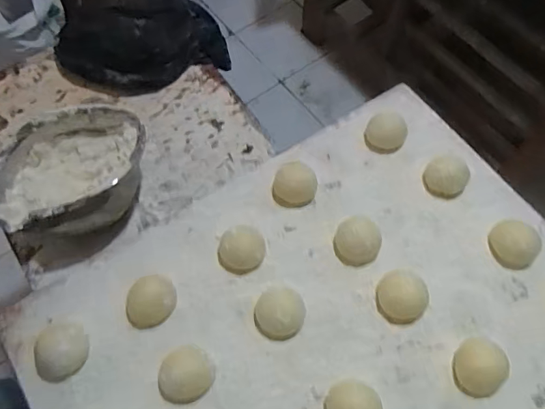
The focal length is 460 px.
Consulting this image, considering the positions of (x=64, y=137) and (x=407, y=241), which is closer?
(x=407, y=241)

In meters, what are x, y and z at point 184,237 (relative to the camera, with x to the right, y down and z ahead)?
(-0.101, 0.038, 0.526)

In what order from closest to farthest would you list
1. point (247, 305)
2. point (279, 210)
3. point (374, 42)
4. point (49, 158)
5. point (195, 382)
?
point (195, 382), point (247, 305), point (279, 210), point (49, 158), point (374, 42)

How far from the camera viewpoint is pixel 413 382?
0.467m

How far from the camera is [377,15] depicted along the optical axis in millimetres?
1590

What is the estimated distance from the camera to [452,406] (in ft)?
1.505

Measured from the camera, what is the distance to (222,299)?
0.497m

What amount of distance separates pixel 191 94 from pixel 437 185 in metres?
0.395

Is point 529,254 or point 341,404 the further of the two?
point 529,254

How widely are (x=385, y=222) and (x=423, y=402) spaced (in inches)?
7.59

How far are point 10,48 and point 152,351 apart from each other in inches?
47.41

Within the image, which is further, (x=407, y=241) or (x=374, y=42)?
(x=374, y=42)

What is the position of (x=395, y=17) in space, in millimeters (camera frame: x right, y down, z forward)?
(410, -624, 1568)

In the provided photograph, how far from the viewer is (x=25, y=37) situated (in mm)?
1279

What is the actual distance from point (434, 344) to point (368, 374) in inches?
3.11

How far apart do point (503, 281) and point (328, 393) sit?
23.2 centimetres

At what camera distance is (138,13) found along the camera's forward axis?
712mm

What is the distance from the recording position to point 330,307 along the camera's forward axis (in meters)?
0.495

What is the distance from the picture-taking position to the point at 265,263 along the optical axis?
1.686 ft

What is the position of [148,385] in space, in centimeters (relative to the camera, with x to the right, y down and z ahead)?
(-12.3, 18.0, 45.6)

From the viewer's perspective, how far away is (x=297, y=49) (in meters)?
1.725

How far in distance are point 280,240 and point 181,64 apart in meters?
0.372

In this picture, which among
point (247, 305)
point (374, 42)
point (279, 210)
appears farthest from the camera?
point (374, 42)
